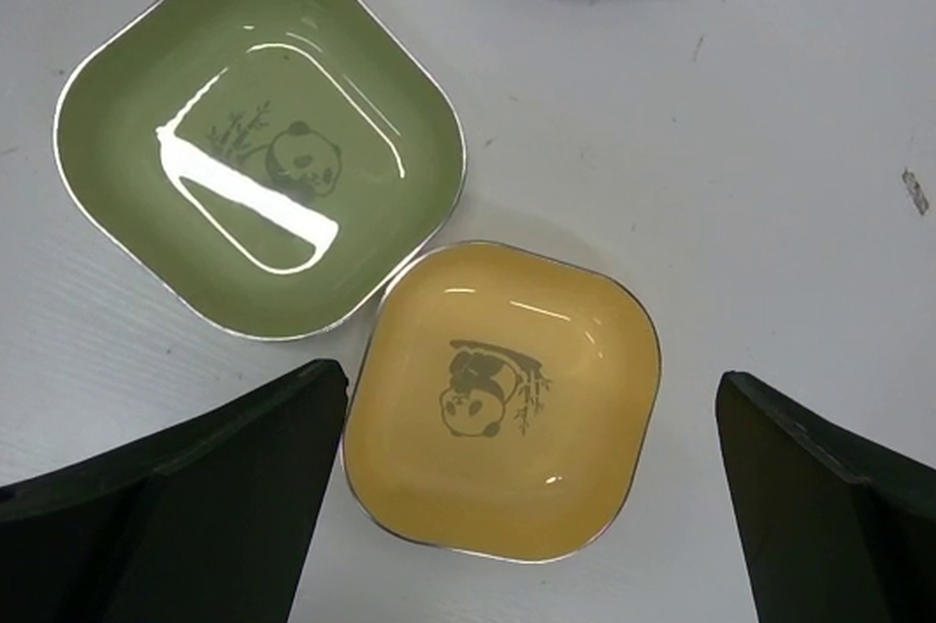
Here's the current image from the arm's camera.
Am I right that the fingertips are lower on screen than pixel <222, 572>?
No
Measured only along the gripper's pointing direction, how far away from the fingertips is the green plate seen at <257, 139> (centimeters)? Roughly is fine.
Roughly 17 centimeters
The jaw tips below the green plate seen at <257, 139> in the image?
Yes
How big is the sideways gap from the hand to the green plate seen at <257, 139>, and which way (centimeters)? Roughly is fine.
Left 13 centimeters
